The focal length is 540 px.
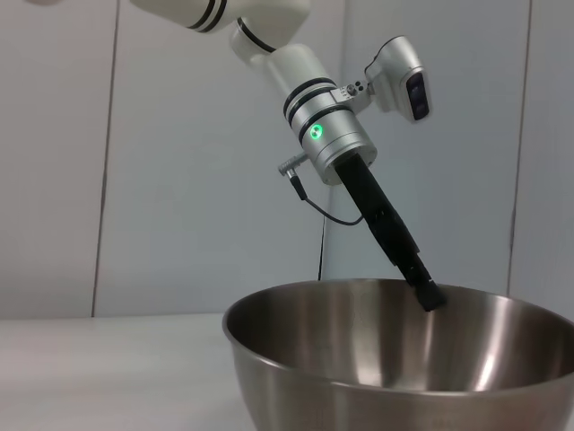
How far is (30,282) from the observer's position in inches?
32.24

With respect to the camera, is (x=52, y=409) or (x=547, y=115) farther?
(x=547, y=115)

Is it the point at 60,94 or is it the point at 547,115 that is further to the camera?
the point at 60,94

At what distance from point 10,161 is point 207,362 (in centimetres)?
42.7

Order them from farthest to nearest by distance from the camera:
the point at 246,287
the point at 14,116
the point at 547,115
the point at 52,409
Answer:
1. the point at 246,287
2. the point at 14,116
3. the point at 547,115
4. the point at 52,409

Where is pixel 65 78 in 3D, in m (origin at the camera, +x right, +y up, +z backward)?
(-0.338, 0.205, -0.813)

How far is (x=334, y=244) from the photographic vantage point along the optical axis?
3.224 ft

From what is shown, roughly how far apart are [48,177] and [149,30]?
0.890 ft

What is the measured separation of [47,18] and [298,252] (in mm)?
540

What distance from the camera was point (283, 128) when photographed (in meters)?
0.94

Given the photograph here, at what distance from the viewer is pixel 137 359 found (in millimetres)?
644

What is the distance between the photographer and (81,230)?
83.7cm

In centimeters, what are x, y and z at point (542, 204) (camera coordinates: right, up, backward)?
(30.5, 1.5, -67.1)

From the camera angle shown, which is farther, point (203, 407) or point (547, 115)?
point (547, 115)

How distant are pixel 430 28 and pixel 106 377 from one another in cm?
64.7

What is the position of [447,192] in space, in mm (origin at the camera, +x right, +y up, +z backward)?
(223, 35, -788)

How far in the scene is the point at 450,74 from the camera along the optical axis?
2.573 feet

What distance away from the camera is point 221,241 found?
0.92m

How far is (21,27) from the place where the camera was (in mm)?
796

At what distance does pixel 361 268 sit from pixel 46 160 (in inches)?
20.72

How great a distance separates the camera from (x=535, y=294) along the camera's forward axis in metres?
0.68

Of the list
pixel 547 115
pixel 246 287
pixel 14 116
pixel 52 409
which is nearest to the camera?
pixel 52 409

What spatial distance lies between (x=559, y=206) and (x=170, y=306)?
0.59m
